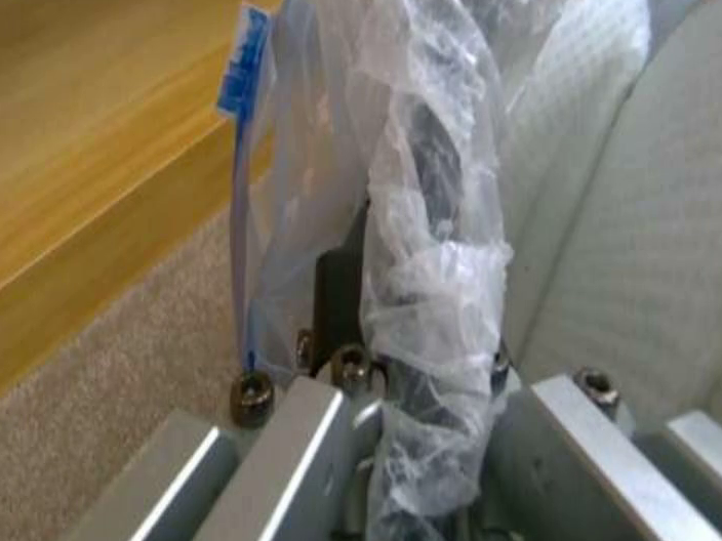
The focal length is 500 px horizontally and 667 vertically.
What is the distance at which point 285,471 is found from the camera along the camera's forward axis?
78 millimetres

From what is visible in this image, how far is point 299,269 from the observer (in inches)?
6.14

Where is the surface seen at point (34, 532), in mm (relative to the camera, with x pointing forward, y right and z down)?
(342, -229, 138)

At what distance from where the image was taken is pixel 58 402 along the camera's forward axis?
1.245ft

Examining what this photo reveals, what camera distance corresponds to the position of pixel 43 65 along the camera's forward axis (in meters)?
0.40

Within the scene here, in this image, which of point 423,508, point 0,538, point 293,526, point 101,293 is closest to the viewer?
point 293,526

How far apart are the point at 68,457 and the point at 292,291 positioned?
0.30 metres

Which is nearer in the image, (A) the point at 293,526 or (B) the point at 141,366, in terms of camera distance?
(A) the point at 293,526

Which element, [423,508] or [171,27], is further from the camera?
[171,27]

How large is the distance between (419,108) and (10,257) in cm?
33.2

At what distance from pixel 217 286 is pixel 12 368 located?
0.537 feet

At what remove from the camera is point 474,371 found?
0.332 ft

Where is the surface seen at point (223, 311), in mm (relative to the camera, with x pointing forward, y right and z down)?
(440, -123, 27)

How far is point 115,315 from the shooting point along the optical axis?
0.42 meters

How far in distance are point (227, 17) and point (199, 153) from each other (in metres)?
0.13

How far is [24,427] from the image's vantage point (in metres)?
0.37

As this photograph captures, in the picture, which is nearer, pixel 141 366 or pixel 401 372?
pixel 401 372

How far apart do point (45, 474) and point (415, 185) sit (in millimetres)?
371

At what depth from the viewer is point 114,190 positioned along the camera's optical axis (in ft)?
1.20

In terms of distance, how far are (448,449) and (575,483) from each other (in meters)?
0.02

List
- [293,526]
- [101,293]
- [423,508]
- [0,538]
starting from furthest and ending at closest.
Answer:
[101,293]
[0,538]
[423,508]
[293,526]

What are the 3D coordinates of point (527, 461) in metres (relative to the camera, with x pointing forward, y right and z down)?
(0.094, 0.031, 0.026)

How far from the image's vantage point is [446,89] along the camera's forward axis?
0.11 metres
